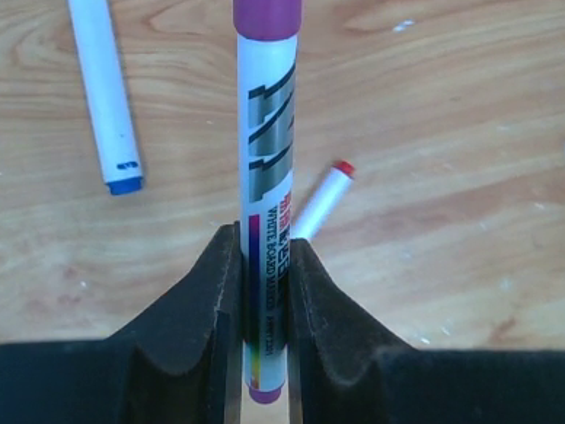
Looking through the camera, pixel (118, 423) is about 1.7 inches away.
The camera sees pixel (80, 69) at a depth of 9.0 inches.
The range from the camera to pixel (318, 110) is 9.7 inches.
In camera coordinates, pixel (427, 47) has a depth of 10.0 inches.
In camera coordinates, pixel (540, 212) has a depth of 10.6 inches.
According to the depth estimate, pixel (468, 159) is 10.3 inches from the camera.
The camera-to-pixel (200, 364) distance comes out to 2.7 inches.
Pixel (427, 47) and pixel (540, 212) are 3.7 inches apart.
